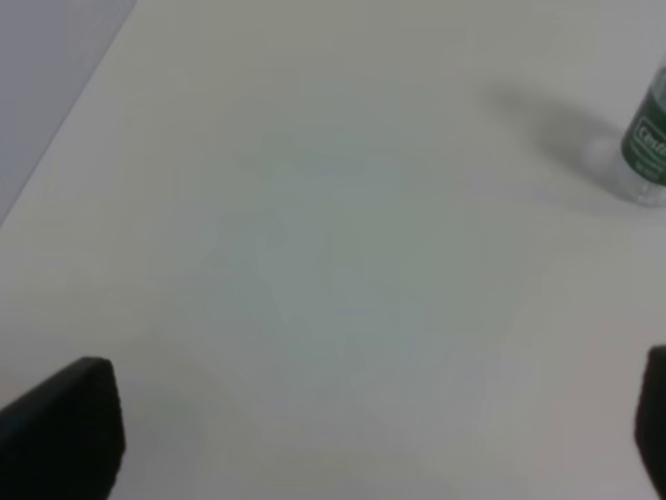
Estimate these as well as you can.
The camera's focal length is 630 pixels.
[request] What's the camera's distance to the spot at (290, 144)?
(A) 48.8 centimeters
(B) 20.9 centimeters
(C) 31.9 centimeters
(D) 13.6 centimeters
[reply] (A) 48.8 centimeters
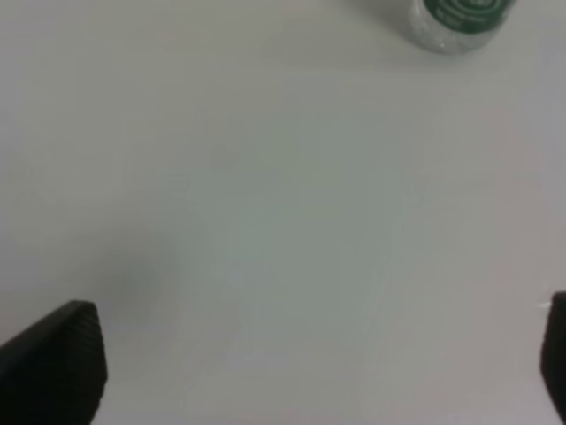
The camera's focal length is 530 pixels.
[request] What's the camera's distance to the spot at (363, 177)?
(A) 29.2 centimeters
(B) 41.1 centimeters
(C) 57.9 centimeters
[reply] (A) 29.2 centimeters
